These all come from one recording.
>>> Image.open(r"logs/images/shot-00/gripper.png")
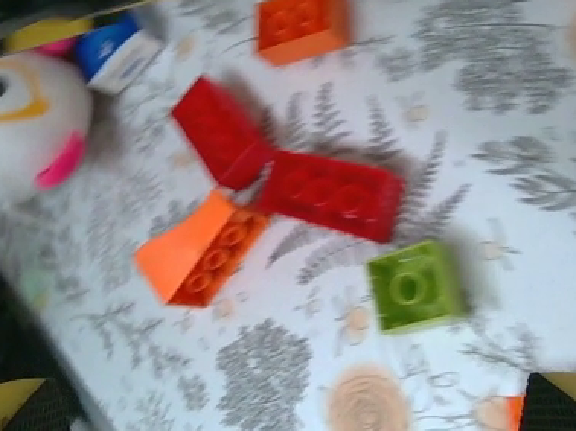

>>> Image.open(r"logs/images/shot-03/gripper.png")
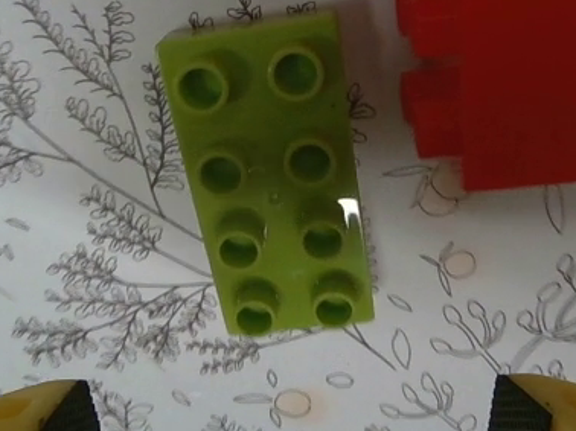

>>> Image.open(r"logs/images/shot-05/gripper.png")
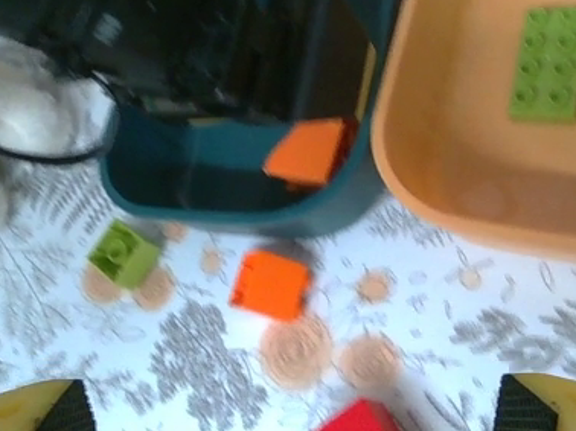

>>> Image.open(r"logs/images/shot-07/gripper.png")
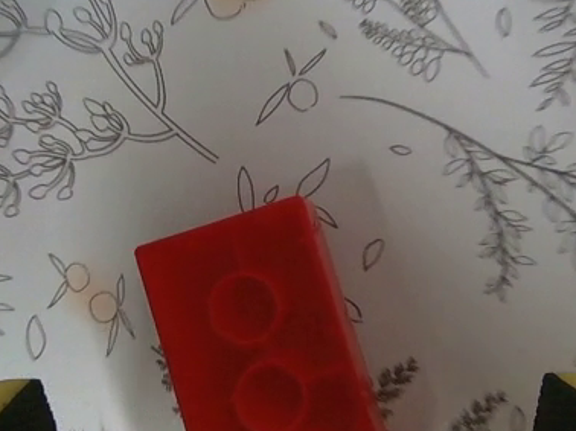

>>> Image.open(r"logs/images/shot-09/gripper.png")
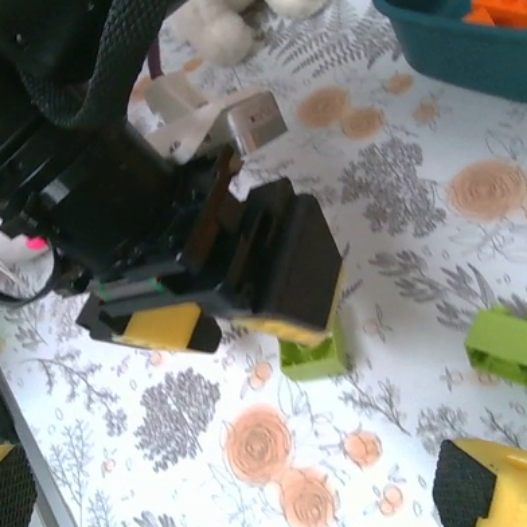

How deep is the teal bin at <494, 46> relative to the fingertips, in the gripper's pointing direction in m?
0.233
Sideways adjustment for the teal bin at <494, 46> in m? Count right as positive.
+0.143
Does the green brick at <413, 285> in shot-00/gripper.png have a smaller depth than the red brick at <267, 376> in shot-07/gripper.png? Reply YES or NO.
NO
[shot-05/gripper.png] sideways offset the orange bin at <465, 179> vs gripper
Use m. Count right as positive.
+0.092
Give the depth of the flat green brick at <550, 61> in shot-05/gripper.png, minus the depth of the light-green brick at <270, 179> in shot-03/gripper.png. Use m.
0.193
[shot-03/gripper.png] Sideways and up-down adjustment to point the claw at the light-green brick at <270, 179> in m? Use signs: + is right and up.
[-0.004, +0.025]
